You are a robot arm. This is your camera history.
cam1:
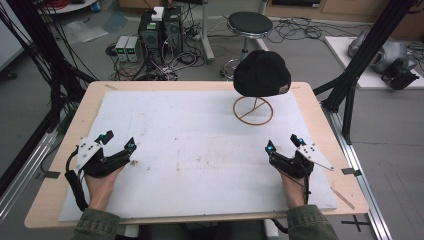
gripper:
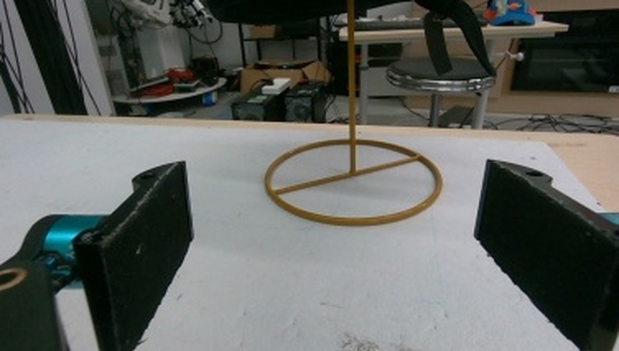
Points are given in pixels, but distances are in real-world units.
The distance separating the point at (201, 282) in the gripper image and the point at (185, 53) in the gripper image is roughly 335.5cm.
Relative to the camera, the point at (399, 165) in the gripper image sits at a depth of 34.6cm.
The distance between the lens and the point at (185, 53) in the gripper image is 317.6cm.
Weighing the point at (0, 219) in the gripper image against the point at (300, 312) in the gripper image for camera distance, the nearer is the point at (300, 312) in the gripper image.
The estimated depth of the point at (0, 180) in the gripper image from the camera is 36.0cm.
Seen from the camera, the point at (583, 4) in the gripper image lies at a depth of 199.8cm.
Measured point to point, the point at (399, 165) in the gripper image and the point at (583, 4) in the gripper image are 237.7cm apart.
